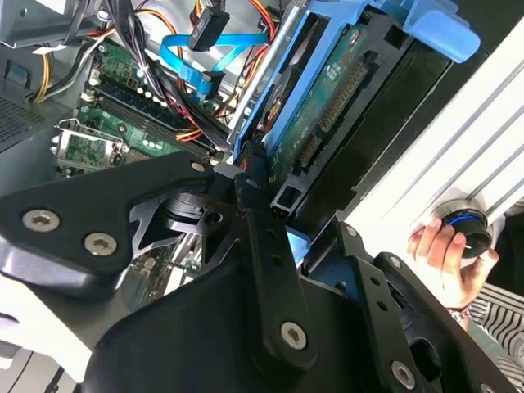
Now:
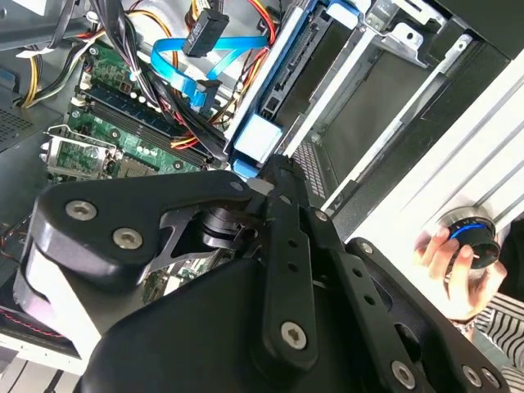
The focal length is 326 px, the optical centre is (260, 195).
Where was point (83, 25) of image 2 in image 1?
[93, 24]
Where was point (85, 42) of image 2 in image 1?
[95, 40]
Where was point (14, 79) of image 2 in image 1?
[26, 75]
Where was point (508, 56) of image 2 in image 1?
[486, 50]
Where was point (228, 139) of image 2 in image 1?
[230, 131]
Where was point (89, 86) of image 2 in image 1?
[98, 82]
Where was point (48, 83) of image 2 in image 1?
[59, 79]
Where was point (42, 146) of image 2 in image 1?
[53, 140]
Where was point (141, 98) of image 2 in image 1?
[147, 93]
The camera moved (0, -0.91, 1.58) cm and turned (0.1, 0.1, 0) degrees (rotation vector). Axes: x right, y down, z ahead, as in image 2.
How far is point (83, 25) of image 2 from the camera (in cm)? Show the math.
In image 1: (93, 24)
Lens distortion: small
Without the rotation = (93, 24) rotated by (-0.1, -0.1, 0) degrees = (92, 25)
Parallax in x = 92 - 83 = 9 px, too small to triangulate
Depth ≈ 27.5 cm
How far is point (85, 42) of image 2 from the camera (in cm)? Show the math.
In image 1: (95, 40)
Lens distortion: small
Without the rotation = (95, 40) rotated by (-0.1, -0.1, 0) degrees = (94, 41)
Parallax in x = 94 - 85 = 9 px, too small to triangulate
Depth ≈ 29.6 cm
